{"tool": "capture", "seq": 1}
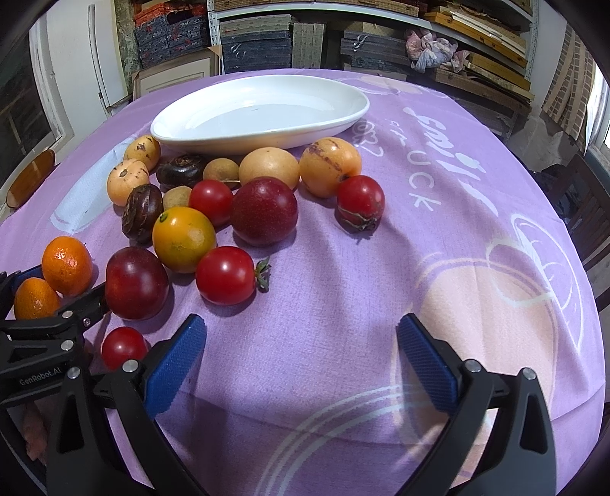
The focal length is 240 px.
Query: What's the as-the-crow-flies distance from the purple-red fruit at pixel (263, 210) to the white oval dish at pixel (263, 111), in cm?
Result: 21.3 centimetres
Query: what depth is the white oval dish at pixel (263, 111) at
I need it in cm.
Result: 26.0 centimetres
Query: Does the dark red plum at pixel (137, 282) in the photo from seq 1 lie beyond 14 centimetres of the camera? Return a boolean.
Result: False
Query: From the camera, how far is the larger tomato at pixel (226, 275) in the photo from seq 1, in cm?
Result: 10.4 centimetres
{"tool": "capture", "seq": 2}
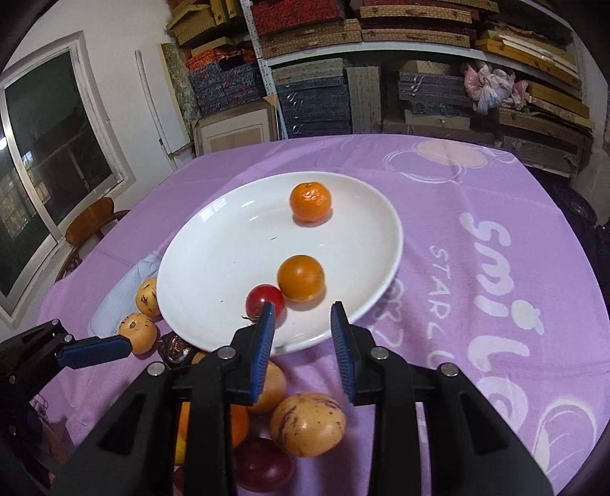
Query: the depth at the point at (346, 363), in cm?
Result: 8.0 centimetres
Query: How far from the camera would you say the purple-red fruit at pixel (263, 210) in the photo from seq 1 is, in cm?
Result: 12.1 centimetres
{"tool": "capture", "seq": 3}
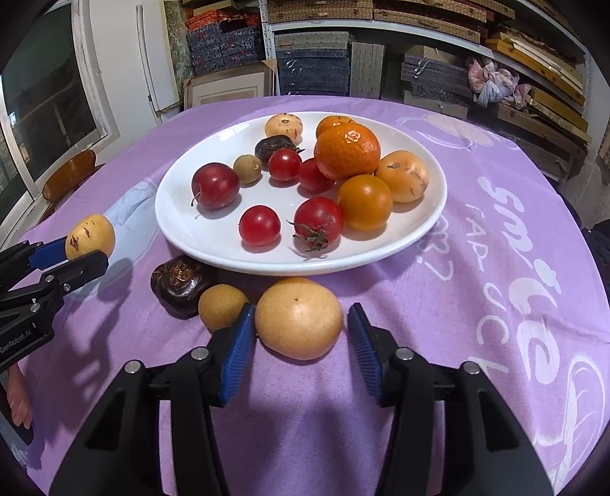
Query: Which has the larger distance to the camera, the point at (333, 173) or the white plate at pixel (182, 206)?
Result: The white plate at pixel (182, 206)
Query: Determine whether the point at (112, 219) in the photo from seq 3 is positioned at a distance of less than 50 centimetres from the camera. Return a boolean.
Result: True
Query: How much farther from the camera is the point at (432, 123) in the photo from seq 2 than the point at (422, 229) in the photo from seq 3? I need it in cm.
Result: 79.1 centimetres
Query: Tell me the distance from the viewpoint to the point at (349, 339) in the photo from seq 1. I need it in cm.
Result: 10.9 centimetres
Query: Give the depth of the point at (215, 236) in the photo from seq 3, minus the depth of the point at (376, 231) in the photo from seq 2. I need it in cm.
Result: -5.2 centimetres
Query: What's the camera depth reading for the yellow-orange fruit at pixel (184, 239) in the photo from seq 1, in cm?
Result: 11.0 centimetres
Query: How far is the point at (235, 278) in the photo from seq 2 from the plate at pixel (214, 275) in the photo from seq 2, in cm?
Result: 2.9 centimetres
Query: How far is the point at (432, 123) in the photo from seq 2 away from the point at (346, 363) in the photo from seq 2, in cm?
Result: 125.3 centimetres
